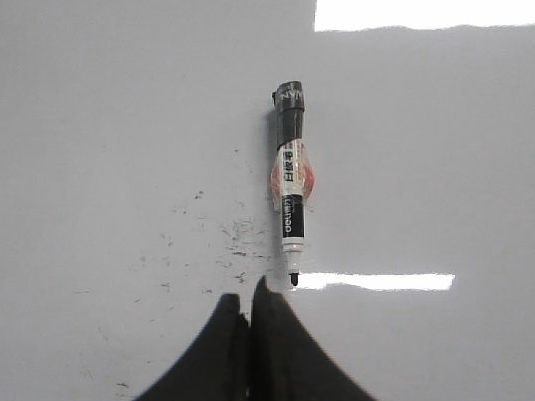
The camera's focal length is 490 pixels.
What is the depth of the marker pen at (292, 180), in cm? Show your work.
Actual size ≈ 13.5 cm
Edges: (292, 81), (292, 284)
Size in pixels = 284 − 81 = 203 px
Distance from the camera = focal length × actual size ÷ size in pixels = 490 × 13.5 ÷ 203 = 32.6 cm
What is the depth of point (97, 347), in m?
0.326
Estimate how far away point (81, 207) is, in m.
0.343
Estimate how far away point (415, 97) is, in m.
0.355
